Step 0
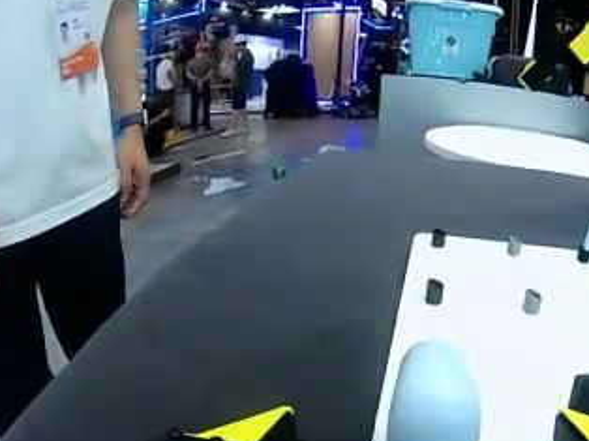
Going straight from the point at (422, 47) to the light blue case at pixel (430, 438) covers 1.50 m.
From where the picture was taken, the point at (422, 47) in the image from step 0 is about 1.33 m away.
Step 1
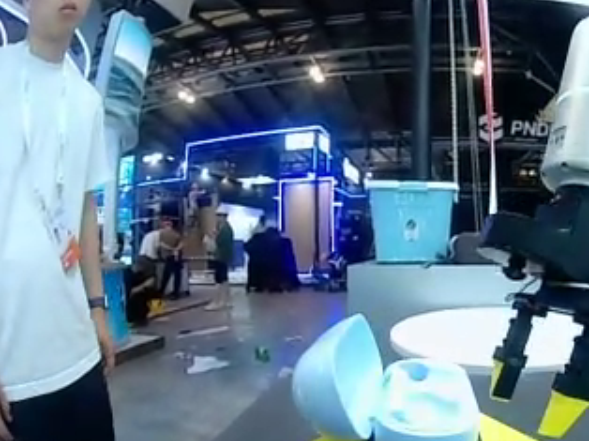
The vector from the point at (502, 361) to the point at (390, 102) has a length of 5.97 m.
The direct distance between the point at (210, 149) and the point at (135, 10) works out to 3.41 m.
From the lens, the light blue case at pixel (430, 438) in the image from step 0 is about 0.07 m away.
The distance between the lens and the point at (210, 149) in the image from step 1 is 6.65 m.
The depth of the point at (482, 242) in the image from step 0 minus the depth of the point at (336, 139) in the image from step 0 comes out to -3.93 m.
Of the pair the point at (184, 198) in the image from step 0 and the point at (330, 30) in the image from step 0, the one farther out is the point at (330, 30) in the image from step 0.
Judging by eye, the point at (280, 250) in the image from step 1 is 5.78 m from the camera.
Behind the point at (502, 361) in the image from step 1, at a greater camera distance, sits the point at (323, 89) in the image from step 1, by 5.84 m.
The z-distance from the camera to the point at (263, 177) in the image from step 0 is 3.24 m.
